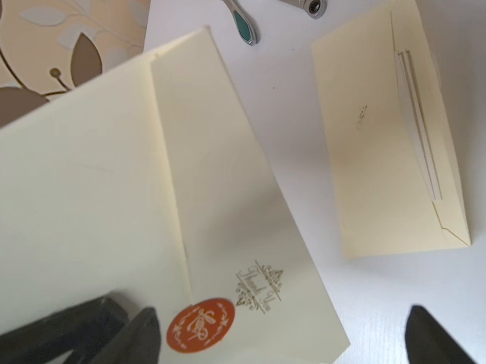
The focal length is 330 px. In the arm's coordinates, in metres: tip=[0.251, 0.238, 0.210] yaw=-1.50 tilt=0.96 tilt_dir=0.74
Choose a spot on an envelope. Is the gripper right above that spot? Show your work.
Envelope: pixel (56, 199)
Going straight down, the gripper lands at: (463, 268)
Offset right in the image ~ -0.063 m
Offset up in the image ~ 0.036 m
Image right, in the arm's axes = (cos(yaw), sin(yaw)) = (cos(-1.50), sin(-1.50)) = (0.071, -0.997)
Image up, in the arm's axes = (-sin(yaw), cos(yaw)) = (0.997, 0.071)
Move = offset right * image right + offset up * image up = -0.063 * (0.071, -0.997) + 0.036 * (0.997, 0.071) = (0.031, 0.065) m
New position = tip + move = (0.251, 0.238) + (0.031, 0.065) = (0.282, 0.303) m
Distance to move = sqrt(0.031**2 + 0.065**2) = 0.072 m
Lined up (within 0.02 m)? 0.072 >= 0.02, so no
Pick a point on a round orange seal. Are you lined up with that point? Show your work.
Round orange seal: pixel (200, 326)
Going straight down, the gripper lands at: (463, 268)
Offset right in the image ~ -0.077 m
Offset up in the image ~ -0.018 m
Image right, in the arm's axes = (cos(yaw), sin(yaw)) = (cos(-1.50), sin(-1.50)) = (0.071, -0.997)
Image up, in the arm's axes = (-sin(yaw), cos(yaw)) = (0.997, 0.071)
Move = offset right * image right + offset up * image up = -0.077 * (0.071, -0.997) + (-0.018) * (0.997, 0.071) = (-0.023, 0.075) m
New position = tip + move = (0.251, 0.238) + (-0.023, 0.075) = (0.228, 0.313) m
Distance to move = sqrt((-0.023)**2 + 0.075**2) = 0.078 m
Lined up (within 0.02 m)? 0.078 >= 0.02, so no
